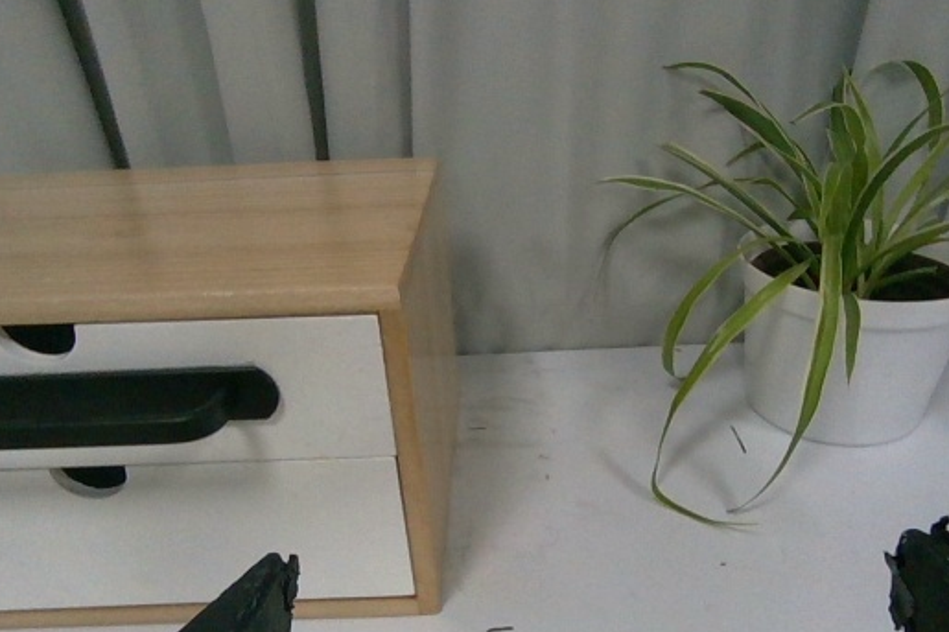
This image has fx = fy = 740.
In this image, the long black handle at (163,406) sits on the gripper's left.
Only counting the approach direction, the long black handle at (163,406) is forward of the fingertip plane by 21.0 cm.
The side offset from the fingertips to the drawer at (4,540) works out to 28.6 cm left.
Looking through the camera, the drawer at (4,540) is about 40.5 cm away.
